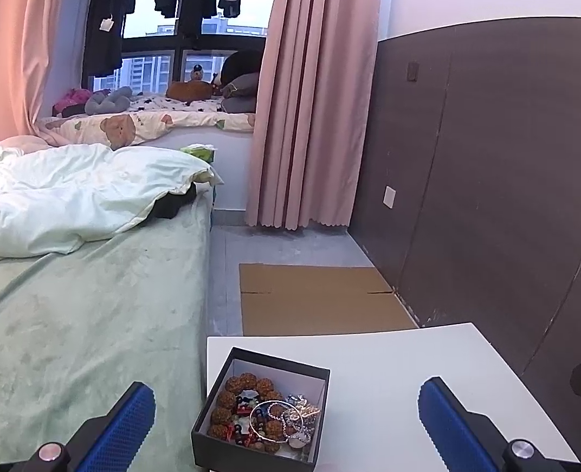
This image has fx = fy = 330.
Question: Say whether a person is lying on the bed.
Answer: No, nobody is lying on the bed.

Question: distance camera the green cover at (x=16, y=348)
Answer: ~0.32m

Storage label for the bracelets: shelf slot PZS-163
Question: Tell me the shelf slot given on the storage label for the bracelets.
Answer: Shelf slot PZS-163

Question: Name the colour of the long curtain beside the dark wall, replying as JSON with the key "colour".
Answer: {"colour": "pink"}

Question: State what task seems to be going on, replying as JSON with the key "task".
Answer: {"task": "handling beads and jewellery in an open box on a table"}

Question: What's the camera depth reading for the small black open box at (x=257, y=459)?
Answer: ~0.22m

